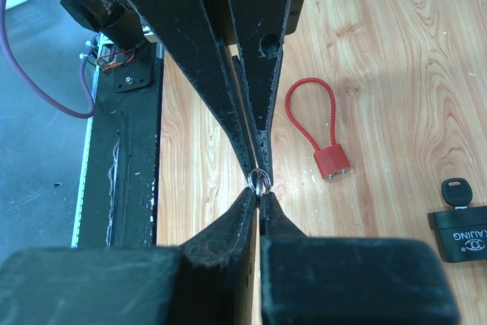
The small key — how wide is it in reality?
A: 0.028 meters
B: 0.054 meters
A
